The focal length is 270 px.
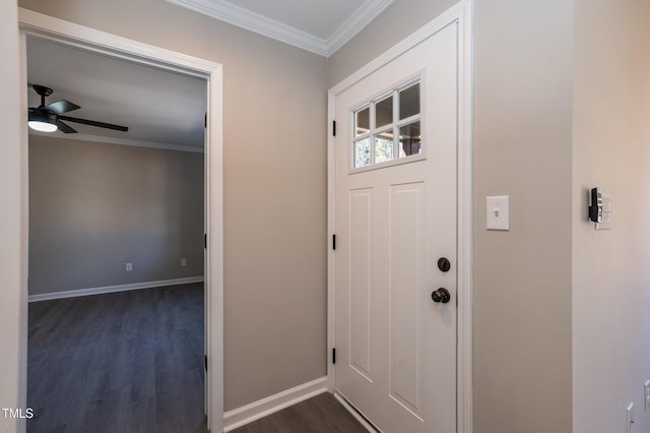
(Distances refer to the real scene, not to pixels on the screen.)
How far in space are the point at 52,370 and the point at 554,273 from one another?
11.2 feet

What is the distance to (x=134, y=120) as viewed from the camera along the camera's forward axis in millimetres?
3545

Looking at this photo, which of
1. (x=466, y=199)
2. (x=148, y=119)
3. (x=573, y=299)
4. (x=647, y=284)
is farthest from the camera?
(x=148, y=119)

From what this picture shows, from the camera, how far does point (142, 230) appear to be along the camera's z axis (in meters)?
4.58

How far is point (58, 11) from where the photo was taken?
48.5 inches

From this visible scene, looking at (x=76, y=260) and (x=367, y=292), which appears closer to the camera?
(x=367, y=292)

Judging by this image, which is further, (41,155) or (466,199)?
(41,155)

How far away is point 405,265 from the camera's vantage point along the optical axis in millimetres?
1393

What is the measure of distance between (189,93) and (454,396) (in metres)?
3.23

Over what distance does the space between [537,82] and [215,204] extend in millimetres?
1561

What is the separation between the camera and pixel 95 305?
375 cm

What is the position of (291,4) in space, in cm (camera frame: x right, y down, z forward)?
(-19, -124, 157)

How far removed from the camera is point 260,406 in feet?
5.59

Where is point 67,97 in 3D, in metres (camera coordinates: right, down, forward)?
(-2.72, -1.26, 2.84)

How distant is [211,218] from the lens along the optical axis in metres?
1.56

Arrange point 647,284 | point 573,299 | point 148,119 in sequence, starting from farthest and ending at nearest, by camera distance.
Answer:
point 148,119 → point 647,284 → point 573,299

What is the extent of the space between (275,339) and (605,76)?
208 cm

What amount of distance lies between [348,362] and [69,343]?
112 inches

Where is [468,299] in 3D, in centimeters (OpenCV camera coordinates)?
(60, 34, 111)

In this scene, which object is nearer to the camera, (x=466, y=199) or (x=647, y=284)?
(x=466, y=199)

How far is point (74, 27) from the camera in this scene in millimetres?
1251

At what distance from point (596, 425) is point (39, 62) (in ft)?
13.3

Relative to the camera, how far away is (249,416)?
167cm
